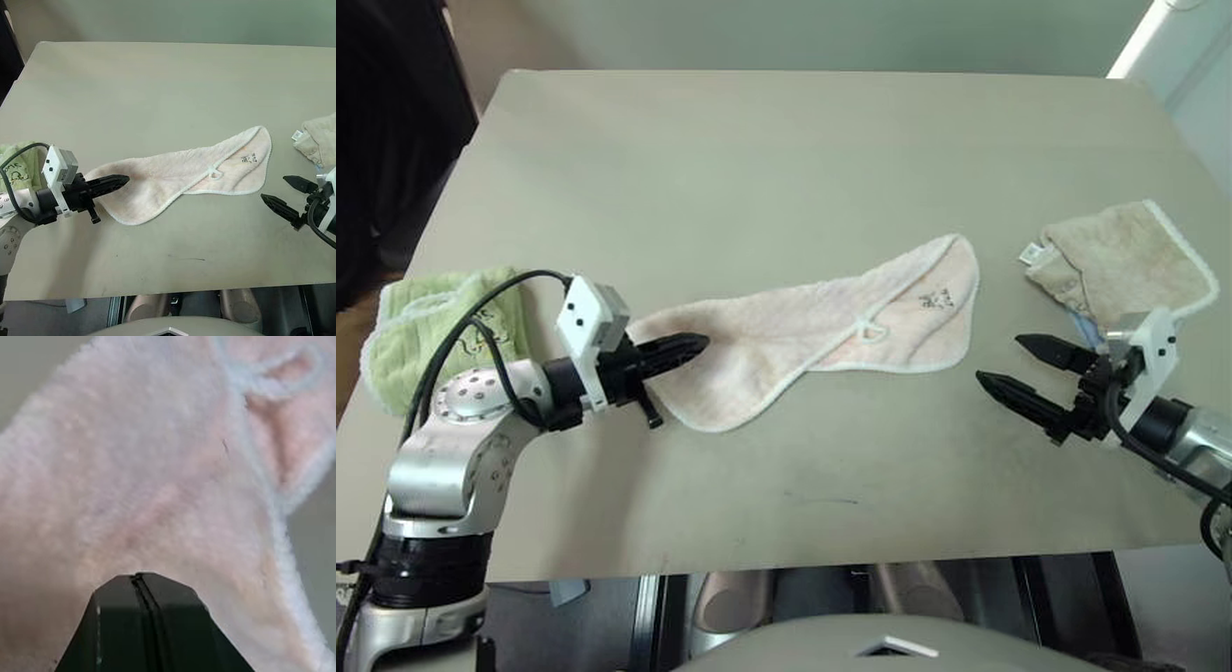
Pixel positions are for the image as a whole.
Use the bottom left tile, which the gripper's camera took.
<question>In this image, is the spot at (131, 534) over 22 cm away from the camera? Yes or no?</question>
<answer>no</answer>
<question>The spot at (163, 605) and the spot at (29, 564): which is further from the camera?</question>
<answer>the spot at (29, 564)</answer>
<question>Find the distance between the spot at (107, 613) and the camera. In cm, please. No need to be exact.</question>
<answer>7 cm</answer>
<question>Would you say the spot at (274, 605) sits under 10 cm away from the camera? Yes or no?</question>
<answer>no</answer>
